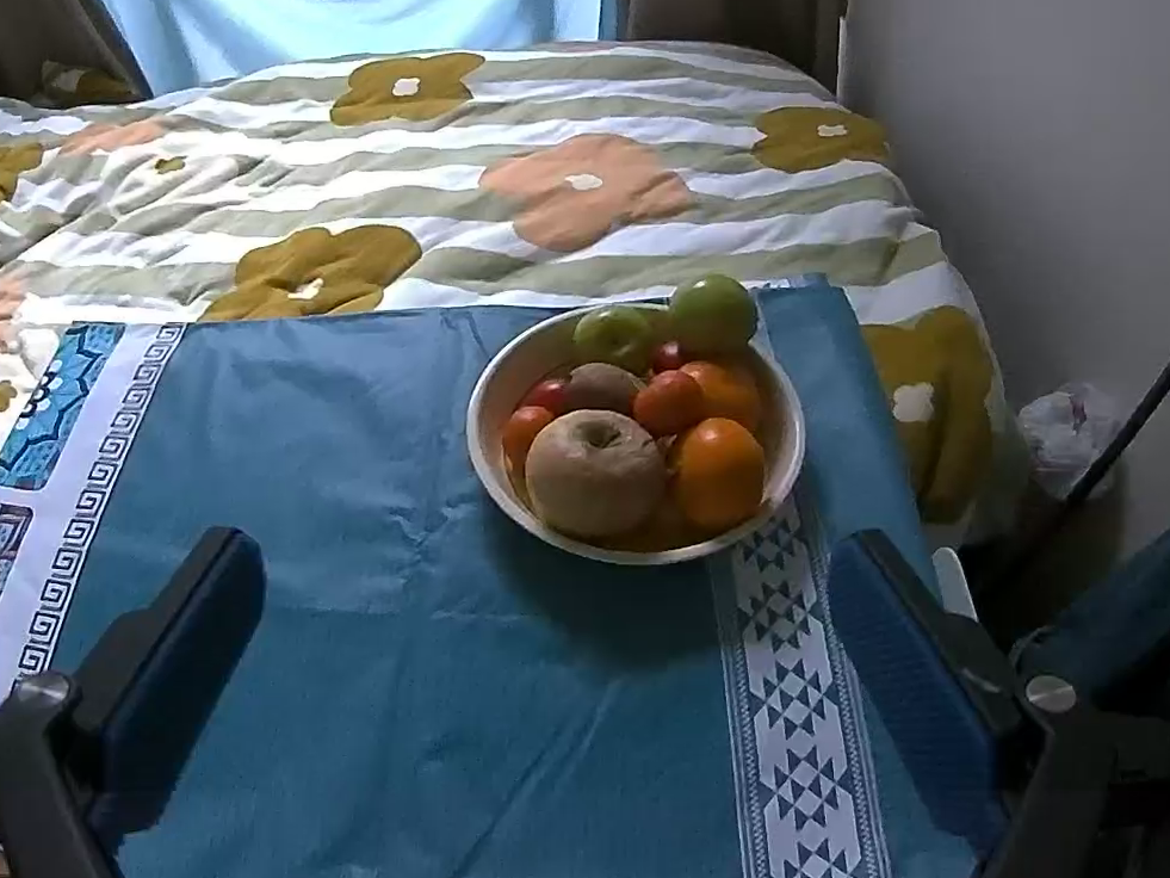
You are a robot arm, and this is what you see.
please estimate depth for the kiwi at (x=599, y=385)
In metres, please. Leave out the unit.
0.416
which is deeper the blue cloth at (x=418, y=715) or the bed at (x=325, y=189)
bed
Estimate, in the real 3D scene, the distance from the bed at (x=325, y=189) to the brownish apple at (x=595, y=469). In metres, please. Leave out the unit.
0.830
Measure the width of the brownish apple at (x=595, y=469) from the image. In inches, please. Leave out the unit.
2.9
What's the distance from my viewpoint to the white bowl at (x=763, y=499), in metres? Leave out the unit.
0.385
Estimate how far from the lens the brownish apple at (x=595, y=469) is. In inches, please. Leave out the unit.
14.0
